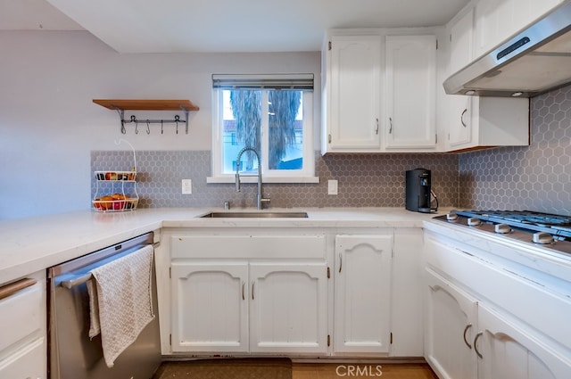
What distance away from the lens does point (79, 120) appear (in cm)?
207

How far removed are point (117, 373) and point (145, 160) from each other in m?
1.45

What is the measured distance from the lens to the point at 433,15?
1.59 m

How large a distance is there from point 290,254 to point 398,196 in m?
1.05

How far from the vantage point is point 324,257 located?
148cm

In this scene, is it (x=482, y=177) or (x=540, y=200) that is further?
(x=482, y=177)

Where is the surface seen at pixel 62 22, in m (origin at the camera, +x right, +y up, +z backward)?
(-1.69, 1.26, -1.95)

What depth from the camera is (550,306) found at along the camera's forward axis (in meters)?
0.73

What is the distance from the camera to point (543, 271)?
0.75 metres

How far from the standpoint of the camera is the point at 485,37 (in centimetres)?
135

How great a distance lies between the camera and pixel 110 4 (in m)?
1.47

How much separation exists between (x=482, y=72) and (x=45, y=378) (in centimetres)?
192

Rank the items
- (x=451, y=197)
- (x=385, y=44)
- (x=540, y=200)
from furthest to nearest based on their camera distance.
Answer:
(x=451, y=197), (x=385, y=44), (x=540, y=200)

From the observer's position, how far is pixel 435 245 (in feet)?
4.42

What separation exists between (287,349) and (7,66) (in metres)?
2.95

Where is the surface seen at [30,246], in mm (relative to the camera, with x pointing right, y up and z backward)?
(-879, -197, -891)

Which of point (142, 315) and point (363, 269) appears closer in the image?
point (142, 315)

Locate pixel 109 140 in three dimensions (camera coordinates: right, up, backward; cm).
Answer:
(-141, 39, -207)

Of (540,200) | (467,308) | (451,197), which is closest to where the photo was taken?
(467,308)

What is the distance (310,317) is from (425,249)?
0.76 meters

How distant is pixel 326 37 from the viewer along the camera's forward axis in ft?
5.69

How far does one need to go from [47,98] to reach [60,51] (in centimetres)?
39

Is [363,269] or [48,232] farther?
[363,269]
